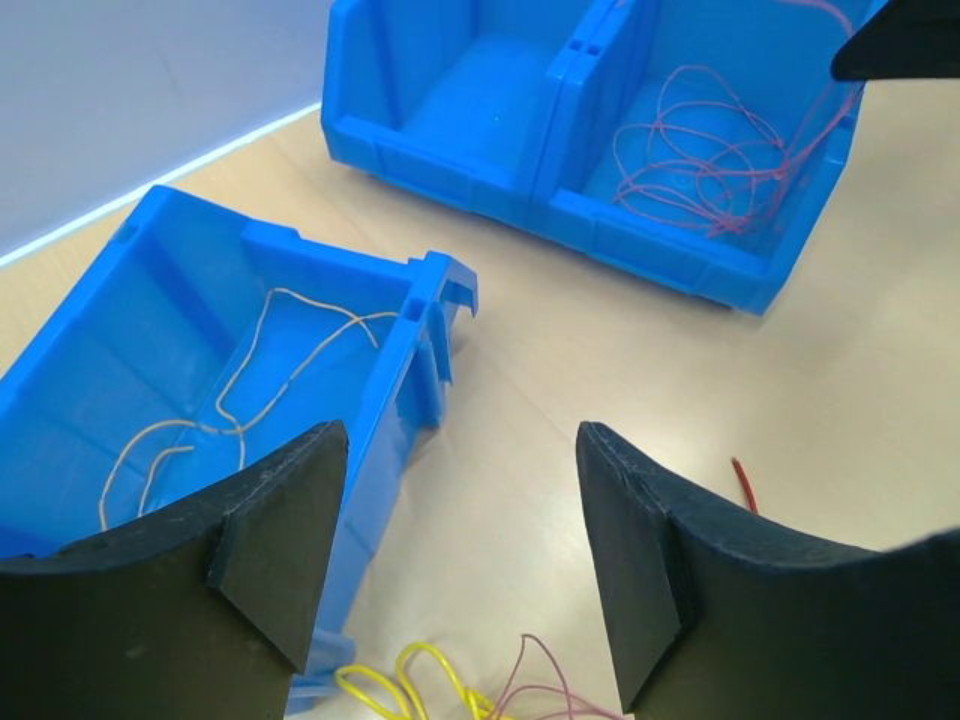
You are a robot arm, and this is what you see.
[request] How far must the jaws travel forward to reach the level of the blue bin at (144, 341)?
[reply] around 109 millimetres
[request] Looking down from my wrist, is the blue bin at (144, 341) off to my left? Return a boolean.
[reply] true
